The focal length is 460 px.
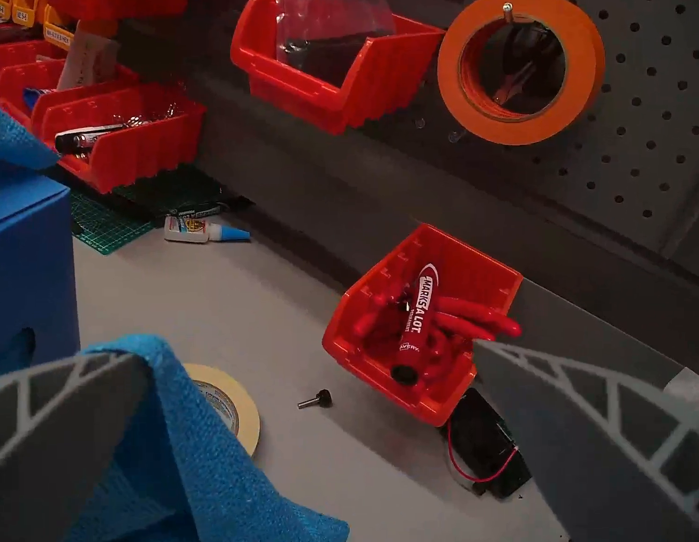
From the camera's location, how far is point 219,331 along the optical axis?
46.9 cm

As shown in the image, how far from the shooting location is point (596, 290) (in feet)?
1.35

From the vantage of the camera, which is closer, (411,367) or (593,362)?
(411,367)

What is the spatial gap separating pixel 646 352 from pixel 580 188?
0.15 metres

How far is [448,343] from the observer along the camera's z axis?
332 mm

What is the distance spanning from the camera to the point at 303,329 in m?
0.51

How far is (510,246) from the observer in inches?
17.14

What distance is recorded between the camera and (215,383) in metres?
0.39

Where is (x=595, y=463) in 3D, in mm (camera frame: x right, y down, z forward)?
(39, 31, 71)

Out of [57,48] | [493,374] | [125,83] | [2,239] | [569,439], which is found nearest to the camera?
[569,439]

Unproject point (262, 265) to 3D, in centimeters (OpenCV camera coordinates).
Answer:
(-11.0, -0.5, 57.5)

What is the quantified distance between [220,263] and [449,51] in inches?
14.24

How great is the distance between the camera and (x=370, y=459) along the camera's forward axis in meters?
0.41

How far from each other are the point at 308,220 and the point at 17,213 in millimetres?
352

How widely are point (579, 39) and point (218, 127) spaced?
39.6cm

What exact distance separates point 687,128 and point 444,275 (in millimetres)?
234

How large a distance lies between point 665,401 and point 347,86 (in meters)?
0.25

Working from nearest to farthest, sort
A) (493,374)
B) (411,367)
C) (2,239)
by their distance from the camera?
(493,374) < (2,239) < (411,367)

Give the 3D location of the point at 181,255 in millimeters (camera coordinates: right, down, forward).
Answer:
(-206, -16, 544)

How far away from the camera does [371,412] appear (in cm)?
44.7

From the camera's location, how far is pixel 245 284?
538 mm

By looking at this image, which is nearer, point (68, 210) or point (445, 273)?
point (68, 210)
